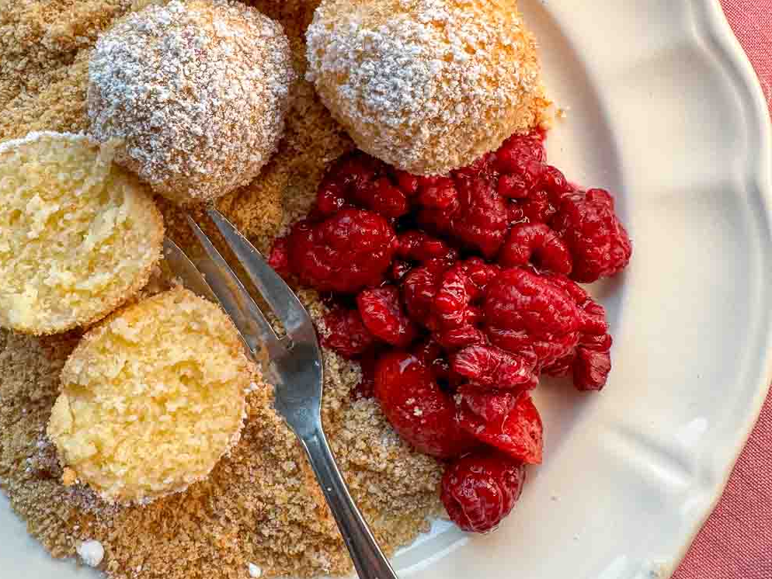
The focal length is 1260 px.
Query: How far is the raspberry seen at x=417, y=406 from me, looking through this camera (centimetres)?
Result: 26.7 cm
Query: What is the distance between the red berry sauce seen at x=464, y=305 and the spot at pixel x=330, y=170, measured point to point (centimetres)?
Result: 4.2 cm
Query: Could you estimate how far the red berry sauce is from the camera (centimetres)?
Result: 26.8 cm
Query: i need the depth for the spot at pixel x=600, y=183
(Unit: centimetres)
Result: 29.2 cm
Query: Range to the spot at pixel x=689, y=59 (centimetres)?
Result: 28.8 cm
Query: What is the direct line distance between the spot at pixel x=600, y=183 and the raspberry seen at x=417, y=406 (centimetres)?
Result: 7.0 cm
